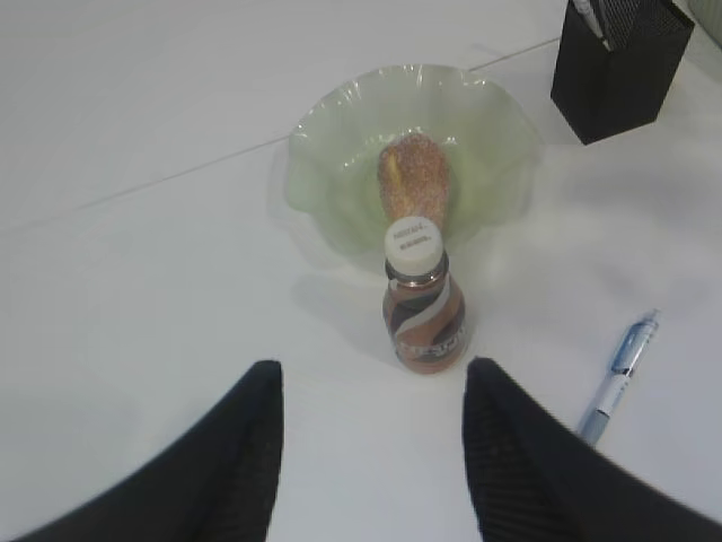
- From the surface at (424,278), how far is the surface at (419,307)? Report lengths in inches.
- 1.2 inches
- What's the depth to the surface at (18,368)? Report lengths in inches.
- 19.6 inches
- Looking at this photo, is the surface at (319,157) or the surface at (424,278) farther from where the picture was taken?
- the surface at (319,157)
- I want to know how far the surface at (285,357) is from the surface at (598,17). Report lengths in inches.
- 15.0 inches
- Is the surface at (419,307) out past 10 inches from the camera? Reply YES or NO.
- YES
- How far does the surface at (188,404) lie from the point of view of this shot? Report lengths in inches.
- 17.8 inches
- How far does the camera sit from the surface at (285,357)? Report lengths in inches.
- 18.1 inches
